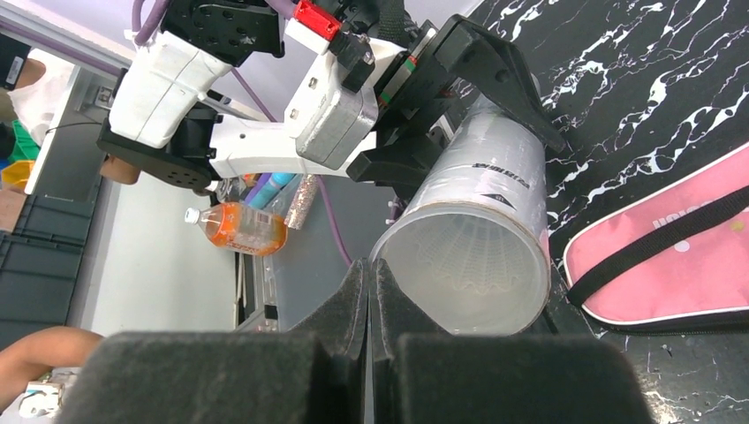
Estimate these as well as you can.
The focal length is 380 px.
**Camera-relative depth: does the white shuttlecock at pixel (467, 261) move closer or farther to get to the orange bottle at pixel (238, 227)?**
farther

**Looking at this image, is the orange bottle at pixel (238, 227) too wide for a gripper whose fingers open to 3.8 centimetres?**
yes

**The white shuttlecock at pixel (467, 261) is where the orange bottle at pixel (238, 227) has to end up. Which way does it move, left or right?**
right

